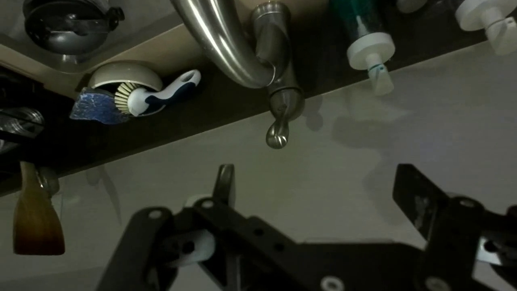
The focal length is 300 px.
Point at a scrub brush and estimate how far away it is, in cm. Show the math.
Pixel: (139, 102)
Opposite edges: (114, 102), (193, 88)
Apparent size = sqrt((193 - 114)**2 + (102 - 88)**2) = 80 px
True size ~ 14.0 cm
Depth = focal length * true size / apparent size = 300 * 14.0 / 80 = 52.5 cm
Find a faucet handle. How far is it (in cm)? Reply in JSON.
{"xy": [286, 101], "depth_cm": 38.2}
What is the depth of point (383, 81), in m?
0.352
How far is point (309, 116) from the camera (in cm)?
49.5
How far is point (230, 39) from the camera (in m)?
0.231
